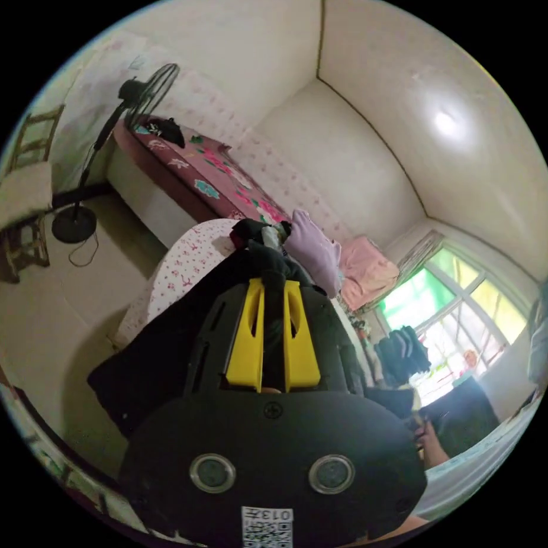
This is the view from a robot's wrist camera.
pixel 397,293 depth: 2.24 meters
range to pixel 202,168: 1.07 meters
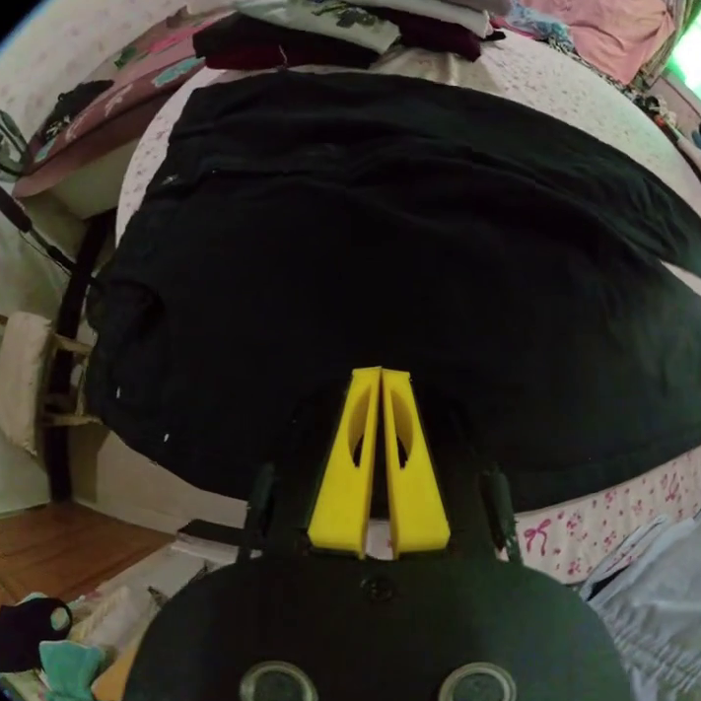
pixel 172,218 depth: 0.22 meters
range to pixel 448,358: 0.18 meters
